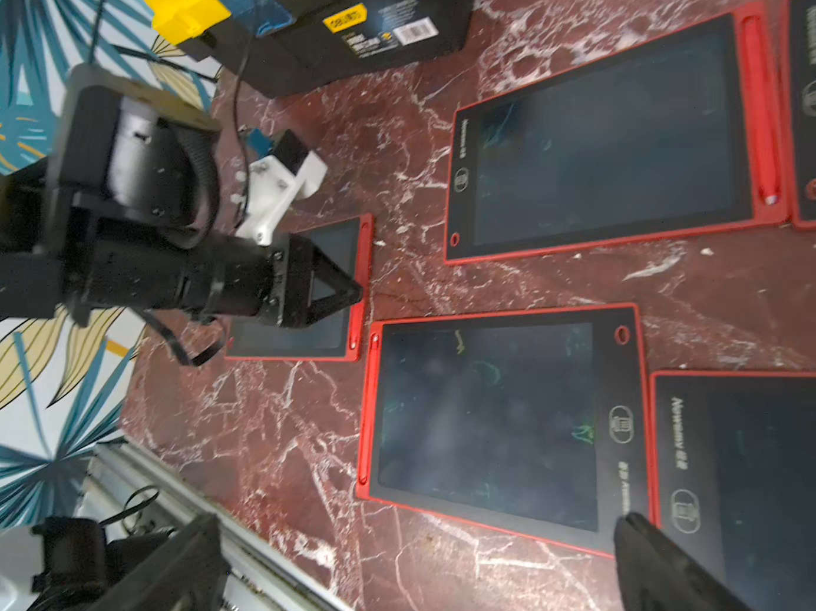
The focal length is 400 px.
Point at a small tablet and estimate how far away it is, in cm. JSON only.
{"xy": [504, 411], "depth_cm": 28.8}
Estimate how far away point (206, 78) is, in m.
0.752
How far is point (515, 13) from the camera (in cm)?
36.6
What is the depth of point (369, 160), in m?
0.433
